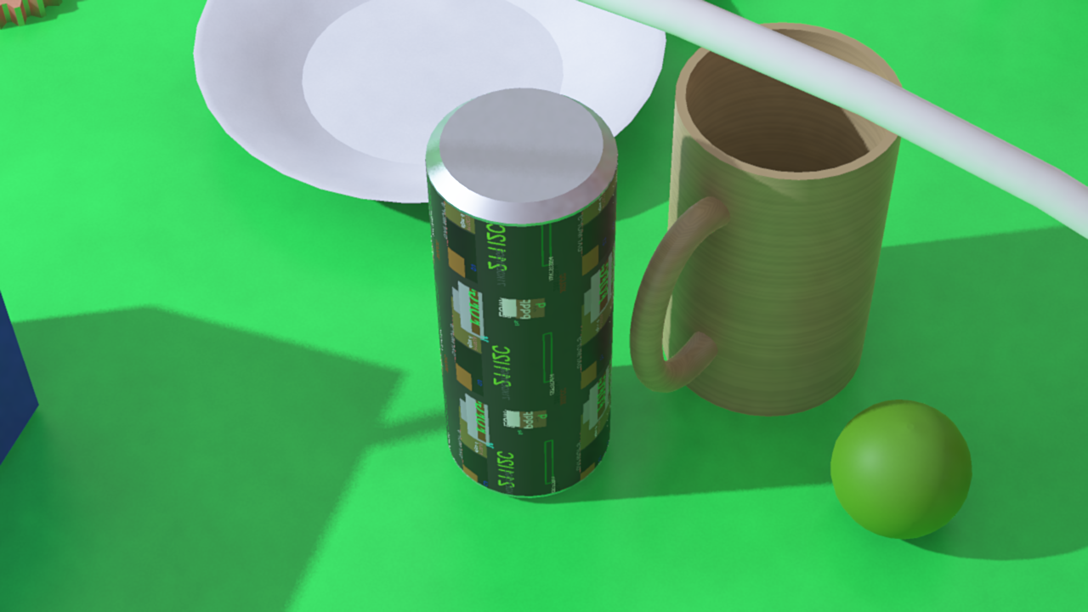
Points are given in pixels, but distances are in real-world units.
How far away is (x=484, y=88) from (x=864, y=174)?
0.705 feet

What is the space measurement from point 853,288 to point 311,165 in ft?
0.67

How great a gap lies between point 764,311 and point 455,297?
4.11 inches

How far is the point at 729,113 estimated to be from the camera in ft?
2.02

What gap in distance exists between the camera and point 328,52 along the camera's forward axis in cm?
74.6

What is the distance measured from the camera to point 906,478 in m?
0.57

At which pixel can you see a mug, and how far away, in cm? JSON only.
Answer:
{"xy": [765, 236], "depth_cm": 56.9}

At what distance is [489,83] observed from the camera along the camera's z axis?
2.407 feet

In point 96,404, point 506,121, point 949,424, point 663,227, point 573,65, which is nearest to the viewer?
point 506,121

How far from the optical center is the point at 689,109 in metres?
0.59

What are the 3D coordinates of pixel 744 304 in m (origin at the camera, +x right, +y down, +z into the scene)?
(0.062, 0.000, 0.594)

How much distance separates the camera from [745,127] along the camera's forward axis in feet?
2.04

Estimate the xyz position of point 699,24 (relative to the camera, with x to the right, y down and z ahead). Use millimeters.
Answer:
(28, -50, 341)

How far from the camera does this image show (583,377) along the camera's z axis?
0.57 m

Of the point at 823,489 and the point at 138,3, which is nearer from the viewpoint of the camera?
the point at 823,489

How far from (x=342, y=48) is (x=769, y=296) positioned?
23.8cm

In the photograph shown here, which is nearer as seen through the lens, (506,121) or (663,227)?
(506,121)

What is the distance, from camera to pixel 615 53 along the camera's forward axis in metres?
0.73
